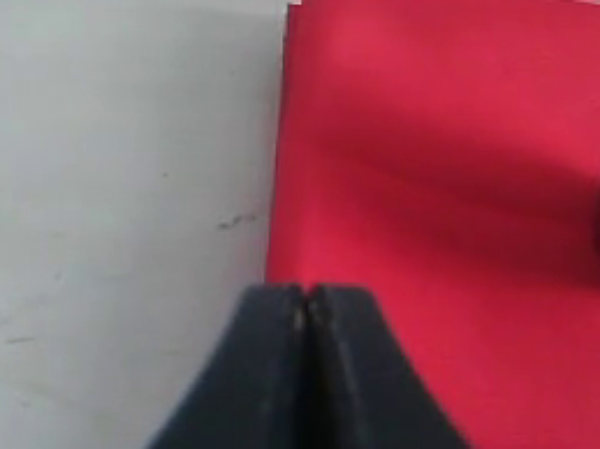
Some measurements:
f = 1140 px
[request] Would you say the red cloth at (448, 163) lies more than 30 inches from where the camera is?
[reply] no
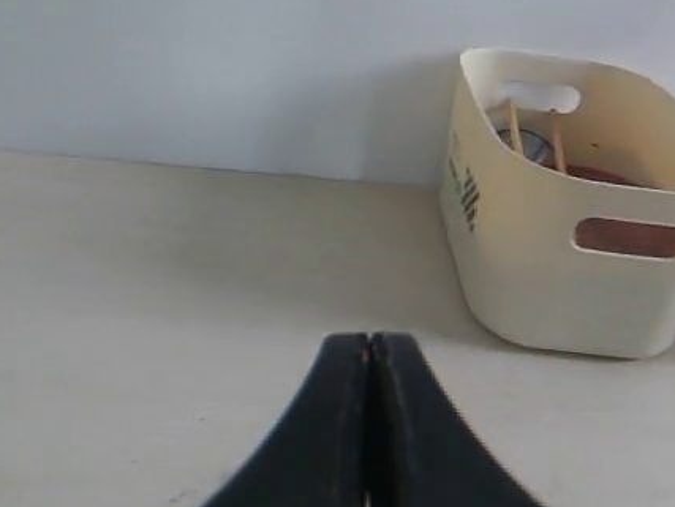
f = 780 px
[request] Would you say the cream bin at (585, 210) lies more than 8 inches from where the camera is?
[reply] yes
